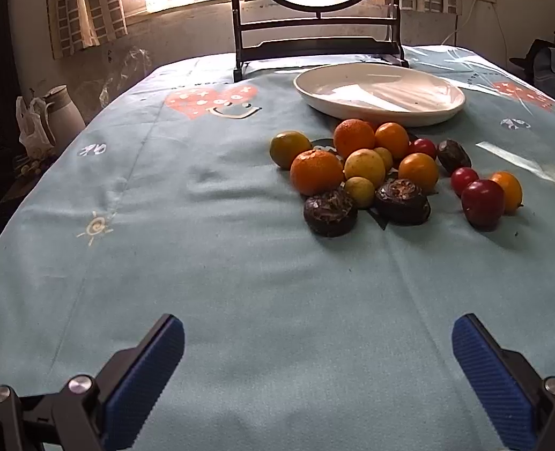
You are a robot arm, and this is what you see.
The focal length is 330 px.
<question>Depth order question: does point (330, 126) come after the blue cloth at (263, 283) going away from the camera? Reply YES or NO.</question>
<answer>YES</answer>
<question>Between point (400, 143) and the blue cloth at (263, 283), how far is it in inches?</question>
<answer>about 8.1 inches</answer>
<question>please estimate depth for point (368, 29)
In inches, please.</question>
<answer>about 44.2 inches</answer>
